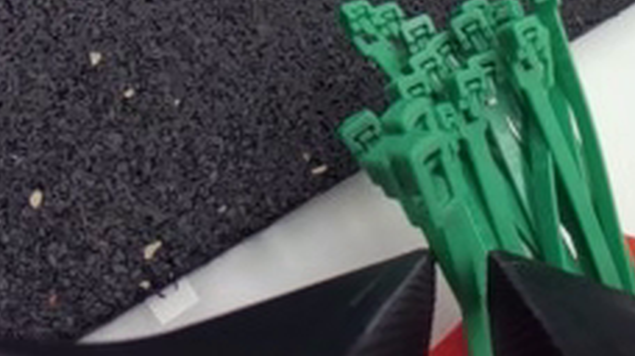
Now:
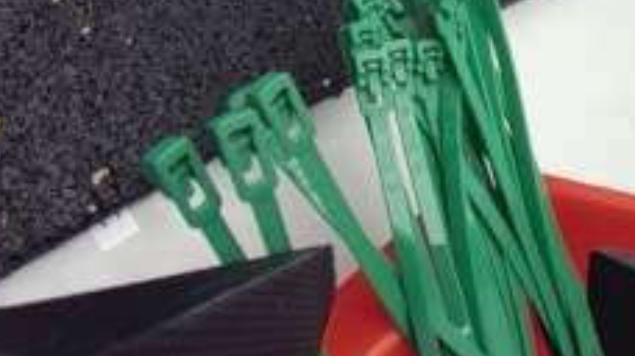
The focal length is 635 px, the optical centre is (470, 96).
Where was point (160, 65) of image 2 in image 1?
[211, 126]
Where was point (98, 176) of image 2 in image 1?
[150, 250]
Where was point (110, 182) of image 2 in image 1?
[162, 255]
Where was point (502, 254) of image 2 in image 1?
hidden
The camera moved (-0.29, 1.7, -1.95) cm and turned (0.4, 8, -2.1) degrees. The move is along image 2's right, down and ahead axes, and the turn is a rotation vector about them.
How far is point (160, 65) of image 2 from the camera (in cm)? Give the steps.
Same point in image 1: (211, 126)
Lens distortion: too large to triangulate
Depth ≈ 18.6 cm
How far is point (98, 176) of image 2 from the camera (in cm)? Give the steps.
Same point in image 1: (150, 250)
Lens distortion: too large to triangulate
Depth ≈ 16.4 cm
